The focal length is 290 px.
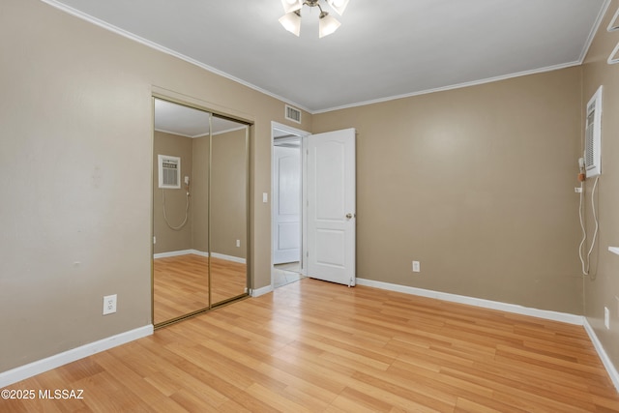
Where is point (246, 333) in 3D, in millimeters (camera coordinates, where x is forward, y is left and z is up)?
(2594, 569, -1137)

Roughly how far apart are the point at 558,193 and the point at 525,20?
169cm

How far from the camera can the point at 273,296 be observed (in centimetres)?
361

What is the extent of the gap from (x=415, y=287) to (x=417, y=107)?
7.50 ft

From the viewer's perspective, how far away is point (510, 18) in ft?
7.10

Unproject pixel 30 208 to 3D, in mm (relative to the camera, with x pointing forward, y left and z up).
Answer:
(1923, 1857, -13)

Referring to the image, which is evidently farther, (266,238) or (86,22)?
(266,238)

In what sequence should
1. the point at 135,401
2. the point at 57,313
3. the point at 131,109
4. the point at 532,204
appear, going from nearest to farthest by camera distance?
the point at 135,401, the point at 57,313, the point at 131,109, the point at 532,204

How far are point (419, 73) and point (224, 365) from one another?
330 centimetres

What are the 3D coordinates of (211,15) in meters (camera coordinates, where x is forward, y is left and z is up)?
(2.15, 0.73, 1.42)

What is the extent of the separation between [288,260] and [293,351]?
3.25m

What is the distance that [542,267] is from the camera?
9.71ft

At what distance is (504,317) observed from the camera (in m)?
2.96

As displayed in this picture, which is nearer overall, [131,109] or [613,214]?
[613,214]

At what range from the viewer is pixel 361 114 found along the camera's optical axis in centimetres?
412

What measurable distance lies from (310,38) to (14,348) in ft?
10.0

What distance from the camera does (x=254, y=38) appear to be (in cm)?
244

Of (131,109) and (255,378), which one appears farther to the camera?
(131,109)

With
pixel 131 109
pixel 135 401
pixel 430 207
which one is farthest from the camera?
pixel 430 207

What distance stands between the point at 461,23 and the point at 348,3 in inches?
36.5

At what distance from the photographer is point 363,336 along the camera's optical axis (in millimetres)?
2547

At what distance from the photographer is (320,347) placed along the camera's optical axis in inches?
92.3

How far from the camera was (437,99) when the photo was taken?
352 centimetres
